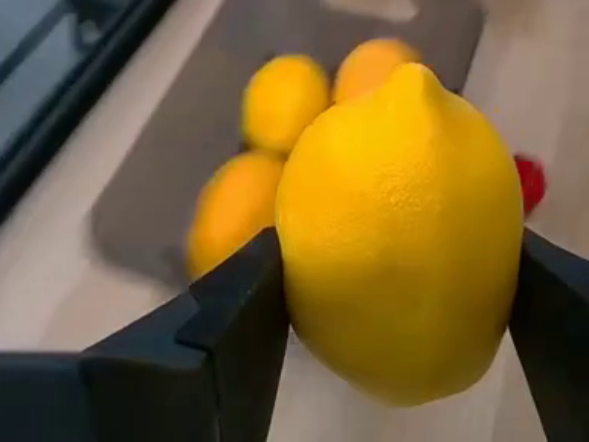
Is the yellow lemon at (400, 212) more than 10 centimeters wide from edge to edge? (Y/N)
N.
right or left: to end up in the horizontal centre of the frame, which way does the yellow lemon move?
Left.
